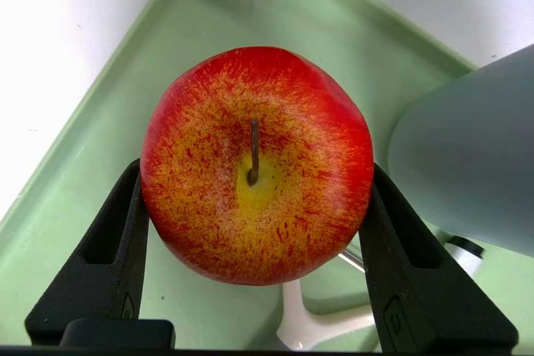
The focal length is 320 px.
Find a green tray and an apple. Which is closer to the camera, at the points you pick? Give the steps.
Green tray: pixel (384, 61), depth ≈ 15.9 cm
Apple: pixel (254, 231), depth ≈ 8.8 cm
Comparison: 8.8 < 15.9
Answer: apple
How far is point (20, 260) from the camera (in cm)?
16.8
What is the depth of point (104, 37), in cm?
16.6
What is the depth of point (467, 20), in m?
0.158
